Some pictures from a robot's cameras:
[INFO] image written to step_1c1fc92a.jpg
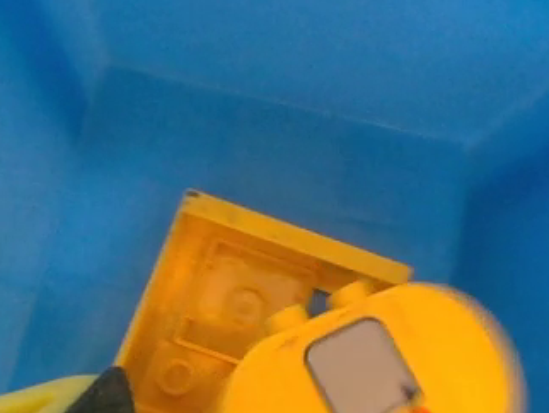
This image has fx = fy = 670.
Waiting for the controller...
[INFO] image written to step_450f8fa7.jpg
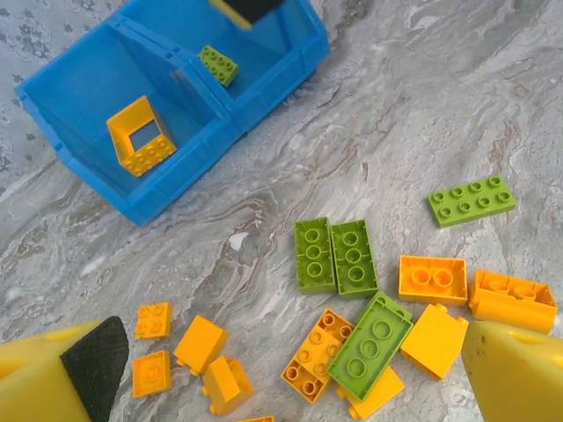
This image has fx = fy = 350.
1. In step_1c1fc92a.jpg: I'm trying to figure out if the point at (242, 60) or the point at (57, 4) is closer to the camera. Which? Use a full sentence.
In the comparison between the point at (242, 60) and the point at (57, 4), the closer to the camera is the point at (57, 4).
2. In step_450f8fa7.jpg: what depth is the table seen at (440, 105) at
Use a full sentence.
From where the picture was taken, the table seen at (440, 105) is about 0.367m away.
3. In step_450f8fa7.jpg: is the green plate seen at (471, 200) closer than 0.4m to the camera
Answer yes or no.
yes
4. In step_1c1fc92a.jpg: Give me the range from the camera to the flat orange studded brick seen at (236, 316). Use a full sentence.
The flat orange studded brick seen at (236, 316) lies at roughly 0.185m from the camera.
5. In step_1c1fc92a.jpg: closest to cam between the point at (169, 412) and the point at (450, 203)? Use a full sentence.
Of the point at (169, 412) and the point at (450, 203), the shallower in depth is the point at (169, 412).
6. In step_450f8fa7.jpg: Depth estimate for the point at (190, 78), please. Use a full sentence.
The estimated depth of the point at (190, 78) from the camera is 0.345m.
